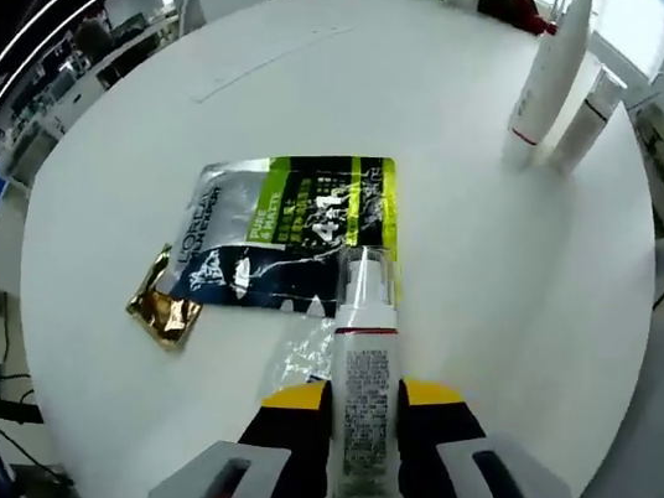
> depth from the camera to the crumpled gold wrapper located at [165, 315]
I'd say 5.9 in.
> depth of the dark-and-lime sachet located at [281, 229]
I'd say 6.6 in.
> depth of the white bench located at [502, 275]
I'd say 5.7 in.
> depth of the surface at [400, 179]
I'd say 7.2 in.
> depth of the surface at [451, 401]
I'd say 2.9 in.
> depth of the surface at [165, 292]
I'd say 6.2 in.
